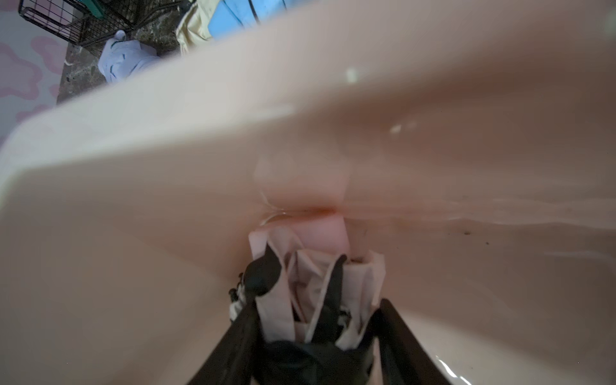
to get to the pale pink folded umbrella near 317,266, which way does the gripper go and how far on each axis
Use mm. Answer: 0 to the left; 24 up; 4 forward
